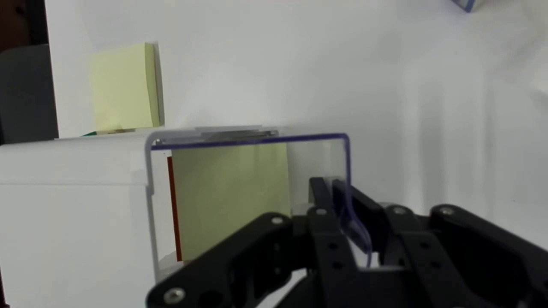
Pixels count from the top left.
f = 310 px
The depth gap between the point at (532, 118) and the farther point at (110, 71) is 14 centimetres.
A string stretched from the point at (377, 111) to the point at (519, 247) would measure 13 centimetres.
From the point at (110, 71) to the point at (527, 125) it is 34 centimetres.
